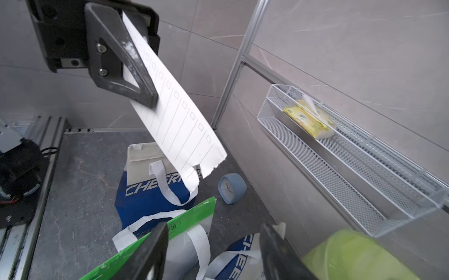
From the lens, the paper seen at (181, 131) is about twelve centimetres away.
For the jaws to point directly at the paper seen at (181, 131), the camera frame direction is up.
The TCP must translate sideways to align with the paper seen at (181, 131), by three centimetres to the left.
